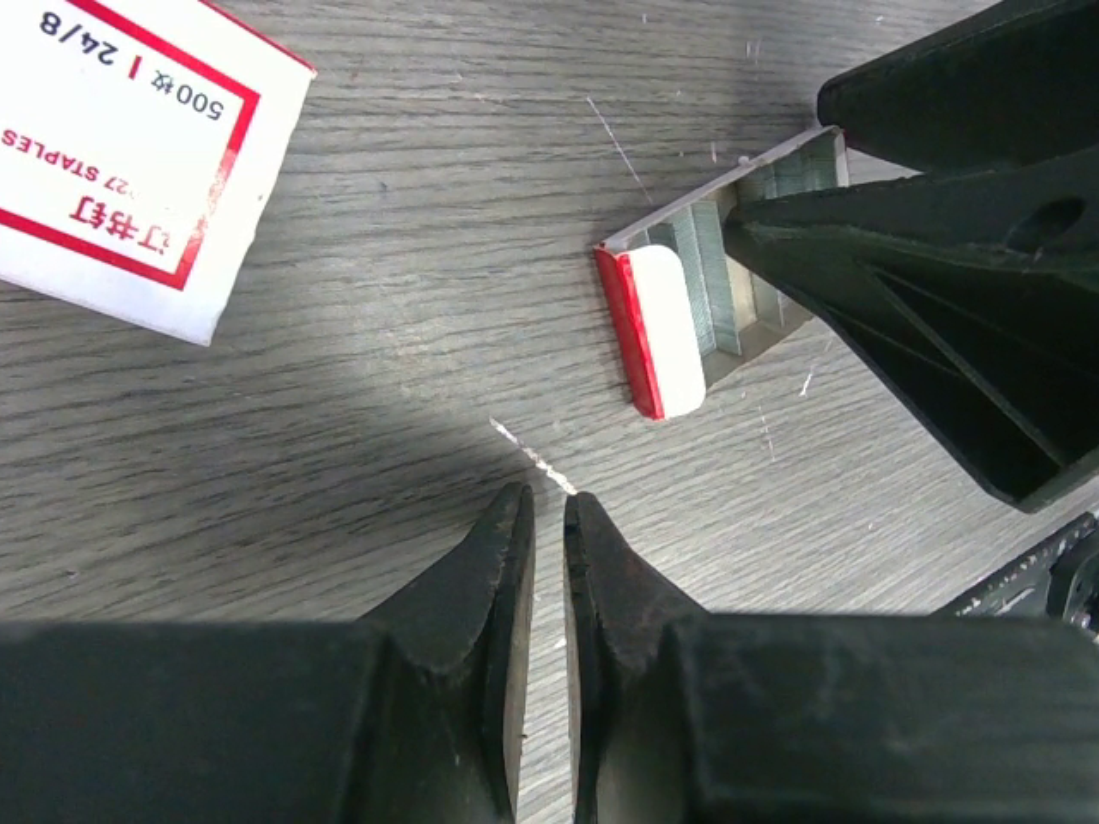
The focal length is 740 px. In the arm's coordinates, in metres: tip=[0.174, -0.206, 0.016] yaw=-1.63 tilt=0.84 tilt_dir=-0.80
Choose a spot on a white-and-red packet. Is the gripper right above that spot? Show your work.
White-and-red packet: pixel (60, 129)
Spot straight below the gripper: (527, 497)
Offset right in the image ≈ -0.073 m
Offset up in the image ≈ 0.067 m
Image right, in the arm's axes = (cos(yaw), sin(yaw)) = (cos(-1.63), sin(-1.63)) = (-0.059, -0.998)
Image up, in the arm's axes = (-sin(yaw), cos(yaw)) = (0.998, -0.059)
Move = offset right × image right + offset up × image up = -0.073 × (-0.059, -0.998) + 0.067 × (0.998, -0.059) = (0.071, 0.069) m
Target = tip + move = (0.174, -0.206) + (0.071, 0.069) = (0.245, -0.137) m
Distance to move = √(0.071² + 0.069²) = 0.099 m
Lined up (within 0.02 m)? 0.099 ≥ 0.02, so no
